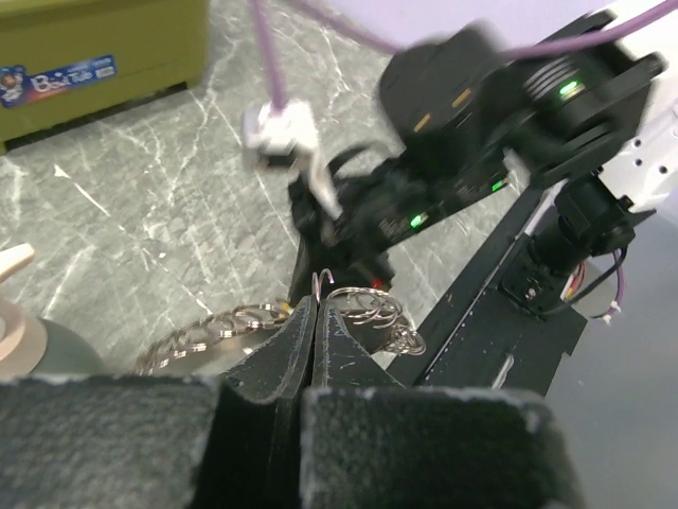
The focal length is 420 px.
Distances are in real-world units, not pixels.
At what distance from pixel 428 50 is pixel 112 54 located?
40.2cm

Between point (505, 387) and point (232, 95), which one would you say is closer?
point (505, 387)

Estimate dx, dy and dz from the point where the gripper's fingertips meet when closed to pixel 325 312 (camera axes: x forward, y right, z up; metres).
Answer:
(-0.024, 0.002, 0.001)

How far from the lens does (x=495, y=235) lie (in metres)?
0.572

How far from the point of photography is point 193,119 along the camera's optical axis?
559 millimetres

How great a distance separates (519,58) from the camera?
0.262 metres

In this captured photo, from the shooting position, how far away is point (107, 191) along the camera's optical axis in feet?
1.535

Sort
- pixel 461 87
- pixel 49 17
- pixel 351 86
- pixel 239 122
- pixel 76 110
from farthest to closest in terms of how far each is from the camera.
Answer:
pixel 351 86 → pixel 239 122 → pixel 76 110 → pixel 49 17 → pixel 461 87

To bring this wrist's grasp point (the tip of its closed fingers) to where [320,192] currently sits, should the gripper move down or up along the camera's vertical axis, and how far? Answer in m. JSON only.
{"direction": "up", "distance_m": 0.060}

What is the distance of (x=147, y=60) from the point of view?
0.495 meters

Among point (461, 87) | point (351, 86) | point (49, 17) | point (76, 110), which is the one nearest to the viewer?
point (461, 87)

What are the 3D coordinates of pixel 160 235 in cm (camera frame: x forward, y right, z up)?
(45.3, -19.4, 2.3)

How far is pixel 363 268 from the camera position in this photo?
0.990 feet

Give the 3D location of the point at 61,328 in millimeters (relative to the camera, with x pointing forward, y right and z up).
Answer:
(261, -175, -45)

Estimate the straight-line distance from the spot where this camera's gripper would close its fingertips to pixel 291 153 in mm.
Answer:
128

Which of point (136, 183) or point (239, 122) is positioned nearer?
point (136, 183)

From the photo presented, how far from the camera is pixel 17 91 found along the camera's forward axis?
1.362 ft

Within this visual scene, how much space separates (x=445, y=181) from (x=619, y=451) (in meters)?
0.381

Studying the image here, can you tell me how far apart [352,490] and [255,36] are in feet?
2.577

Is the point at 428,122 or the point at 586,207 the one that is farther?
the point at 586,207

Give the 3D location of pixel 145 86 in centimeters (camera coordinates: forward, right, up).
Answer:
(52.3, -24.4, 21.7)

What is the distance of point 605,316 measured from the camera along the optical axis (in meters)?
0.525

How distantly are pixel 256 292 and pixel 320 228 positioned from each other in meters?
0.187

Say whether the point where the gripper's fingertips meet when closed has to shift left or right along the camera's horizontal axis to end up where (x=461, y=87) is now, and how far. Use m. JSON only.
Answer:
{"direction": "right", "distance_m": 0.066}

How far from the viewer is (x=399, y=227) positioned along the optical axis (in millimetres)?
287

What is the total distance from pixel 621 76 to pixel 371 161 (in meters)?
0.379

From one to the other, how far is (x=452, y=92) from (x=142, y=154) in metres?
0.429
